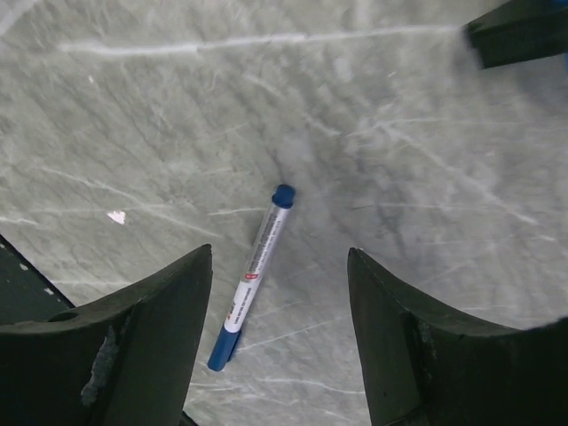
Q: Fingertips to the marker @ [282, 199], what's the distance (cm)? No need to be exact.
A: 3cm.
